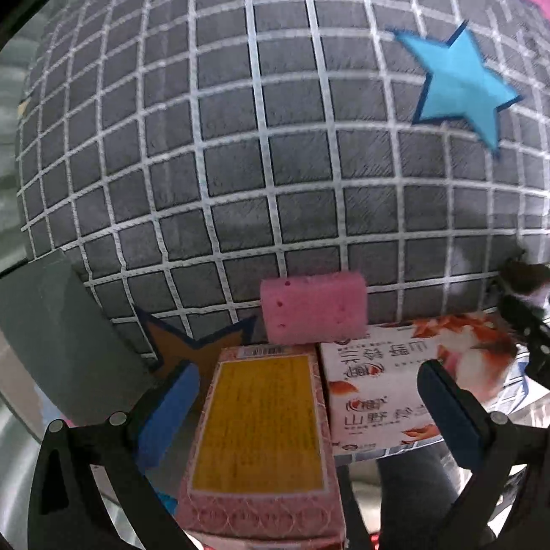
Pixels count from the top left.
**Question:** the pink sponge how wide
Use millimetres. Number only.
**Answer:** 52

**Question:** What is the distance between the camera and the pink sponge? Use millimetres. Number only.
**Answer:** 190

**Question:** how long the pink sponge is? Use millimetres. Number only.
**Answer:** 78

